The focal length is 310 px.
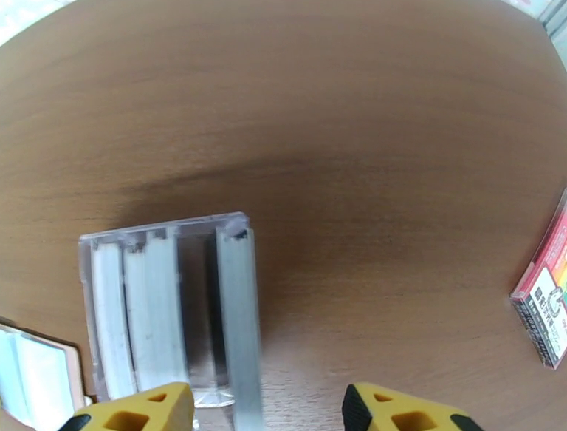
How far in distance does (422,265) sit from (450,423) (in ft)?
0.46

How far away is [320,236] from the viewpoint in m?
0.19

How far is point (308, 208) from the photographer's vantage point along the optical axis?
0.19m

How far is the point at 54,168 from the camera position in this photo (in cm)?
20.1

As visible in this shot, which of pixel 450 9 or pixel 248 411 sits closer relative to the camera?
pixel 248 411

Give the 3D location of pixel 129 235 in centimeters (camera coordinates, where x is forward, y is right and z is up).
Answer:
(13.2, -7.2, -0.9)

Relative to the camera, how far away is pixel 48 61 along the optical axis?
222mm

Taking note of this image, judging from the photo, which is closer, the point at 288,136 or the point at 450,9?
the point at 288,136

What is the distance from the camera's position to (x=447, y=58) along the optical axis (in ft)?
0.70

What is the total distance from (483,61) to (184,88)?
0.871ft

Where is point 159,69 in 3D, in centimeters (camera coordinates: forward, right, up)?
(21.3, -9.8, 11.8)

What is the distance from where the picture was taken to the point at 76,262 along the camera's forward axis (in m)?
0.19

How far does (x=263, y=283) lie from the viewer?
187 mm

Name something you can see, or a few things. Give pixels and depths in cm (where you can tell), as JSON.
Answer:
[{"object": "clear stand", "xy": [237, 225]}, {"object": "rainbow-striped small box", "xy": [554, 284]}, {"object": "credit cards", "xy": [145, 314], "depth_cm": 12.5}]

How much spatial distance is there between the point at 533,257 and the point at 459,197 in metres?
0.09

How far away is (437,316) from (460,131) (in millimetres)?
137

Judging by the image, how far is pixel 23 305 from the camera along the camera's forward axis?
0.18 metres
